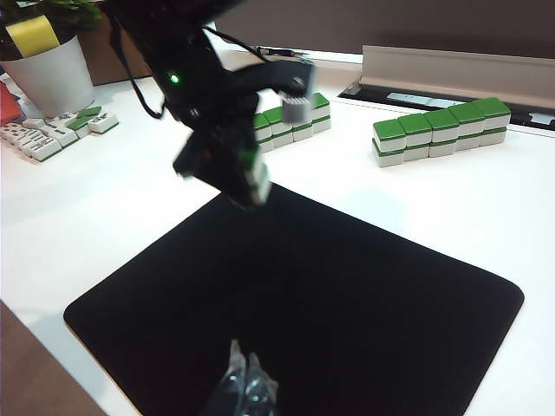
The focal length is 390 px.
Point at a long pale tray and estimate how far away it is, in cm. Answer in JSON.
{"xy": [460, 73], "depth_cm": 63.7}
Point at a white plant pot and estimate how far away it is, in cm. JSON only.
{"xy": [55, 73], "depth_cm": 76.0}
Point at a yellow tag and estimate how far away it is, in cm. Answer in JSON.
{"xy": [34, 35], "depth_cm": 70.4}
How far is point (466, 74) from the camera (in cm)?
63.3
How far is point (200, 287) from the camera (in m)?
0.412
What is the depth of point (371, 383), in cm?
31.0
